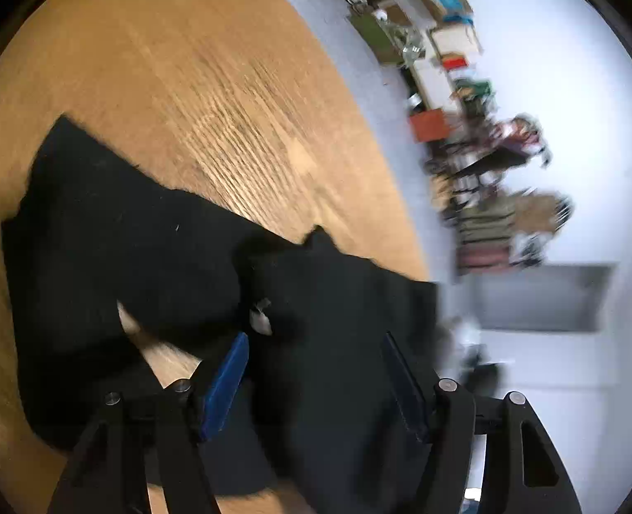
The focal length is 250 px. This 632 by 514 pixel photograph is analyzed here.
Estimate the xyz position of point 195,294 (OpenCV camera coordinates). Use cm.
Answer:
(-9.2, 2.8, 17.9)

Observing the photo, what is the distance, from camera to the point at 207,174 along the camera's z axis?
0.646ft

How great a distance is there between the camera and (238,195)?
21.9 centimetres

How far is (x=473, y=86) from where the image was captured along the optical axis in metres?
1.453

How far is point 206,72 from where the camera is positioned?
0.183m

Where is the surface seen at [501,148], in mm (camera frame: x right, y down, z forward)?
(1311, -787, 1355)

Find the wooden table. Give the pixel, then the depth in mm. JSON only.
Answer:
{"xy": [194, 89], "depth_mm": 179}

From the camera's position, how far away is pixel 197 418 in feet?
0.203

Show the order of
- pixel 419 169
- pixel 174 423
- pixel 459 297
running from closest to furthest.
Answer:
pixel 174 423
pixel 419 169
pixel 459 297

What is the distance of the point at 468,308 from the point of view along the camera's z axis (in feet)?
9.983

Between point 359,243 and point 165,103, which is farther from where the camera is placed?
point 359,243

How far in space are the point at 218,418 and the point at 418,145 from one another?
2.111 meters

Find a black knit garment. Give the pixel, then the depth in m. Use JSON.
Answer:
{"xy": [152, 275], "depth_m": 0.156}

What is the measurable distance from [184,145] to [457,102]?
7.075 ft

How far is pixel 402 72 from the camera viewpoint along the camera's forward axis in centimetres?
164.9

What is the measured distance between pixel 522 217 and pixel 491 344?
2320 mm

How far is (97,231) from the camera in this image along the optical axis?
0.409 ft

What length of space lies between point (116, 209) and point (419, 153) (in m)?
2.024

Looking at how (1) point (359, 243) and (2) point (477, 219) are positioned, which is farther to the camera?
(2) point (477, 219)
